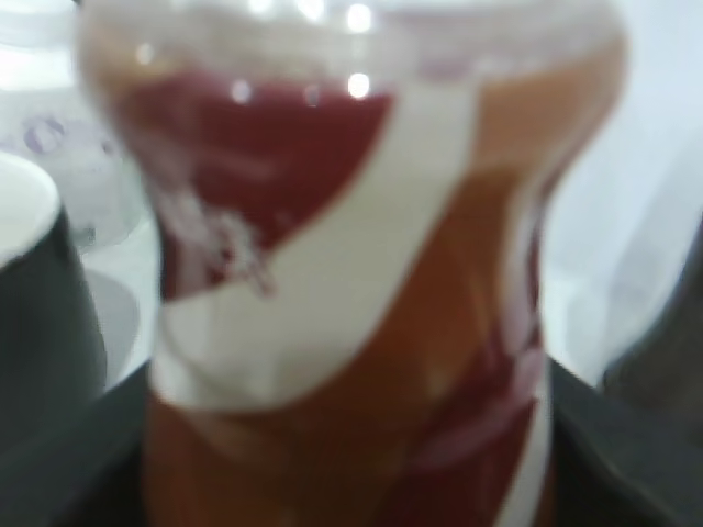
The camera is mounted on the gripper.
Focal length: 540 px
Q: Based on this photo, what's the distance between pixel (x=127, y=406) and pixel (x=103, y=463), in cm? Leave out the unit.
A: 1.4
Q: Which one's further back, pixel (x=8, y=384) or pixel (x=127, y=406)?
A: pixel (x=8, y=384)
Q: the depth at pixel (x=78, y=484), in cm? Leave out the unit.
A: 6.4
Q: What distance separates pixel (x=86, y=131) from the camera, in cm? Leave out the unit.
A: 22.8
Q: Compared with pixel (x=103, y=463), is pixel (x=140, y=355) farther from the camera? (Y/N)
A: Y
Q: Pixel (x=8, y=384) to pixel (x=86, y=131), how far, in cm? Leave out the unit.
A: 11.4
